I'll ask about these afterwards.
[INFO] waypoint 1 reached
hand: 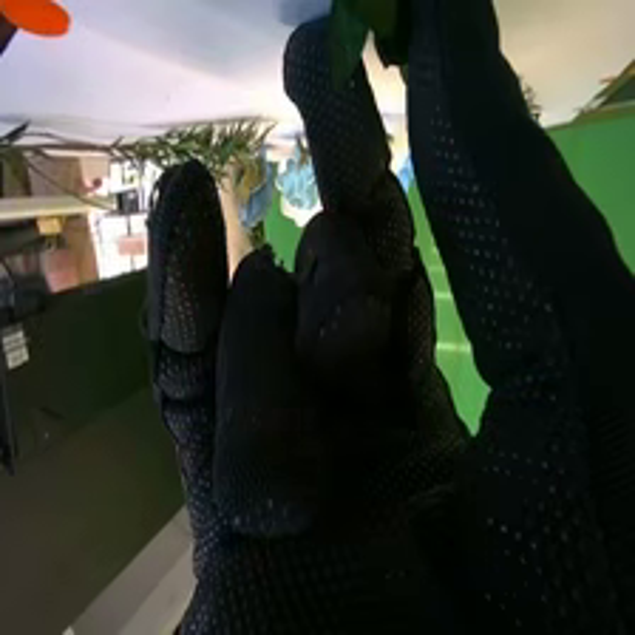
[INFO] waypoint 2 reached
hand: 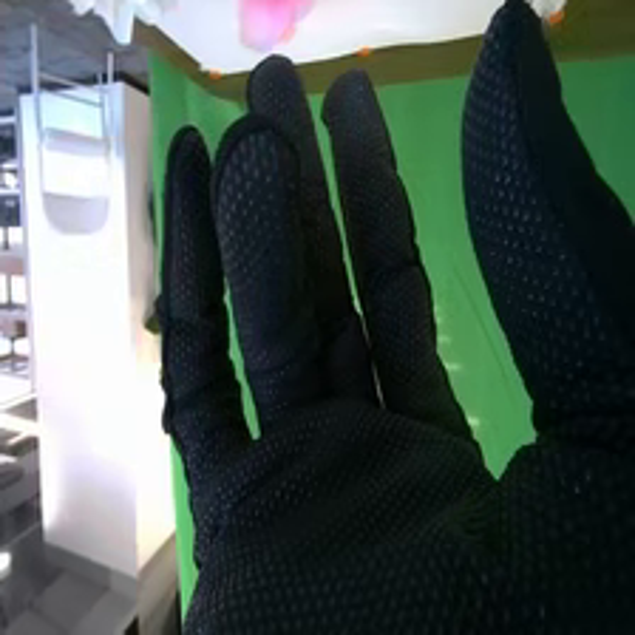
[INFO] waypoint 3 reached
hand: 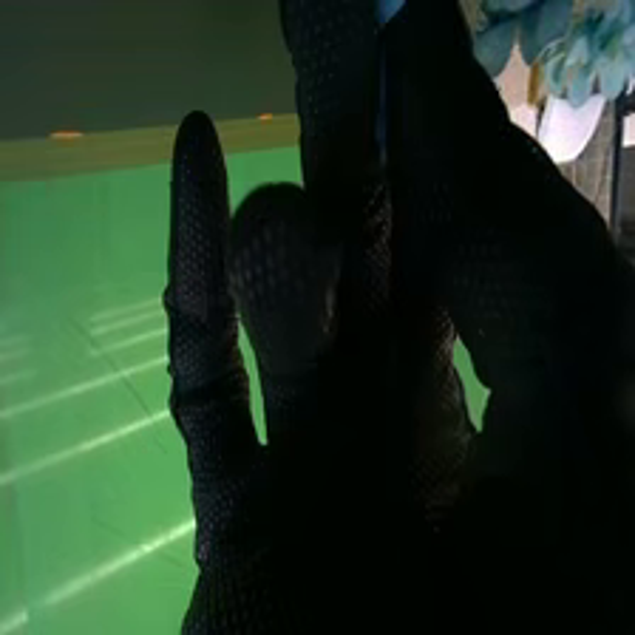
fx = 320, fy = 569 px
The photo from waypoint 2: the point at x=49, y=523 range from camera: 3083 mm
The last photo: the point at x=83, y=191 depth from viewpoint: 627 mm
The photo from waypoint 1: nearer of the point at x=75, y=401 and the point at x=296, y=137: The point at x=296, y=137
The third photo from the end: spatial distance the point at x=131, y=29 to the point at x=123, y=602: 3812 mm
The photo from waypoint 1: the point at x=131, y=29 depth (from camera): 91 mm
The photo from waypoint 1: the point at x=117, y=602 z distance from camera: 3036 mm
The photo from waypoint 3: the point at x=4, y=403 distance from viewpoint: 616 mm
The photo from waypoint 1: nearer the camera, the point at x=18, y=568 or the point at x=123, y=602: The point at x=18, y=568
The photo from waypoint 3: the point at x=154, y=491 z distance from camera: 732 mm
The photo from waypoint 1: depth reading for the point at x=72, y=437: 619 mm
